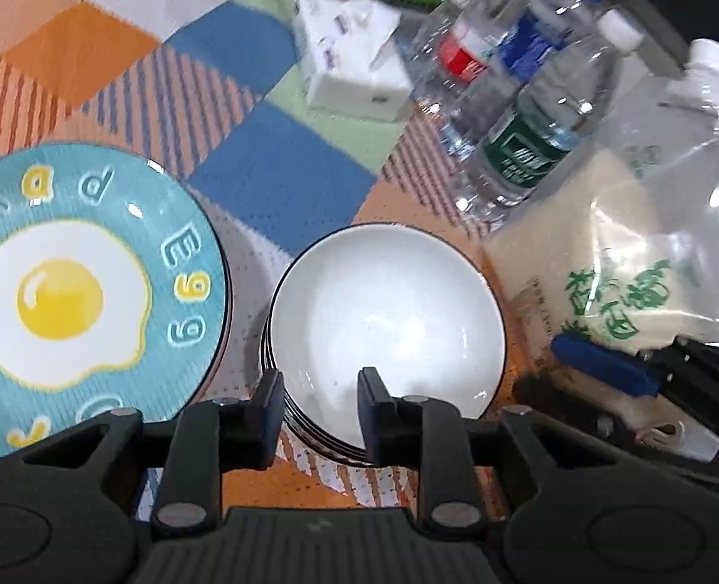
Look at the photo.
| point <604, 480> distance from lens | 66 mm |
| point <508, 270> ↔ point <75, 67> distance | 419 mm |
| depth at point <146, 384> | 237 mm |
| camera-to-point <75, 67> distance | 328 mm |
